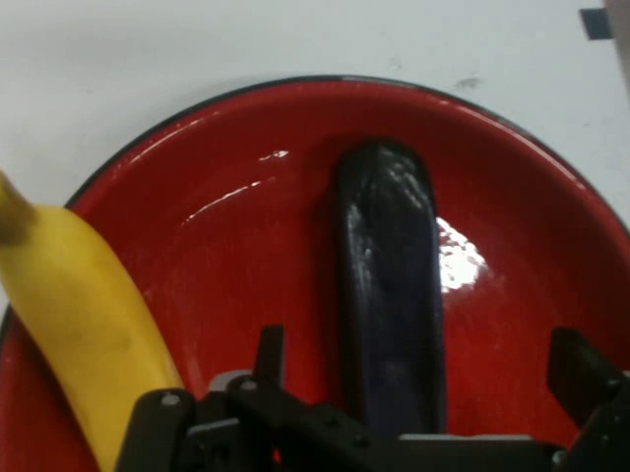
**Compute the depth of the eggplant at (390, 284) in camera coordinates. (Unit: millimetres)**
The camera is 226 millimetres from the eggplant at (390, 284).

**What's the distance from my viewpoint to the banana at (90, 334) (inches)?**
7.5 inches, roughly.

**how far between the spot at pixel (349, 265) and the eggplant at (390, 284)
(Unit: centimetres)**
They're about 1.7 centimetres apart.

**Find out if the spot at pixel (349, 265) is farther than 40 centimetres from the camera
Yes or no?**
No.

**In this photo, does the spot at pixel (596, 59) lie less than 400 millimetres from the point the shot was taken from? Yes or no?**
Yes.

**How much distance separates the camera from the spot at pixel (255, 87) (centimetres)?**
I'd say 23.9 centimetres.

